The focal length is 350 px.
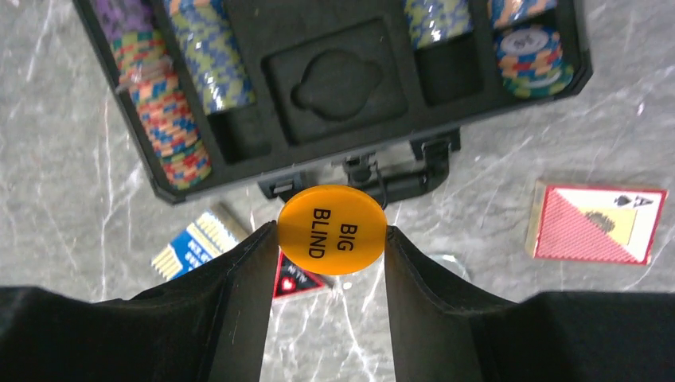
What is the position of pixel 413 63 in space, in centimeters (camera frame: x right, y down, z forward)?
(4.7, -8.5, 23.1)

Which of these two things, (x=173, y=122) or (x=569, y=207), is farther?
(x=569, y=207)

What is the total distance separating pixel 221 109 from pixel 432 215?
199 millimetres

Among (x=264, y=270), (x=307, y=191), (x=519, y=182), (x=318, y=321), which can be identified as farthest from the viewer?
(x=318, y=321)

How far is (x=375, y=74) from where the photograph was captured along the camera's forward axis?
253 mm

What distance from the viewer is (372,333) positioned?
0.356 meters

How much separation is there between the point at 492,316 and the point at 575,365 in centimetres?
1.3

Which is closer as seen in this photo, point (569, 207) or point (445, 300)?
point (445, 300)

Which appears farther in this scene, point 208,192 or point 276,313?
point 276,313

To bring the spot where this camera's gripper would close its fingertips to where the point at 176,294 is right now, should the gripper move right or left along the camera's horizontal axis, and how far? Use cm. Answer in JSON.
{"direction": "left", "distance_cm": 3.0}

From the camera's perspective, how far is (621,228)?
0.279m

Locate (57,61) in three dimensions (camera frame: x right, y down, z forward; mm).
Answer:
(-263, -117, 314)

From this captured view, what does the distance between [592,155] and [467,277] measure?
0.149 m

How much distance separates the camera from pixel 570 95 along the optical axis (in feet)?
0.742

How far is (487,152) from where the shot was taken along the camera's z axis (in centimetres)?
29.5

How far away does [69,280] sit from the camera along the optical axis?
0.381 m

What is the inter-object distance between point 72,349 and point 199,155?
0.240m

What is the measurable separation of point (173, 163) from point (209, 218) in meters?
0.075

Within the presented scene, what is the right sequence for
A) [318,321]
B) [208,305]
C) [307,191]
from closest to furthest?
[208,305] < [307,191] < [318,321]

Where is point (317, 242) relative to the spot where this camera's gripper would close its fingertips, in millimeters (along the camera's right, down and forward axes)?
(-5, 4, 1)

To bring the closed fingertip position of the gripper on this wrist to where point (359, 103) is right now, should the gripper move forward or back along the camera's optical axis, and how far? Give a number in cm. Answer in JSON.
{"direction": "forward", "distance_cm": 11.2}

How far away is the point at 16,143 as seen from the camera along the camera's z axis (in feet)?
1.121

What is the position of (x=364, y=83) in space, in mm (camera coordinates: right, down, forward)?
(15, -79, 257)

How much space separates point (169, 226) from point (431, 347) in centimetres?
34.4

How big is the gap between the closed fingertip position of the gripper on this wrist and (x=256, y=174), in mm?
135

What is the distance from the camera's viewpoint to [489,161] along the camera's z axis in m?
0.296

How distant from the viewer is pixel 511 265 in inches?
12.57
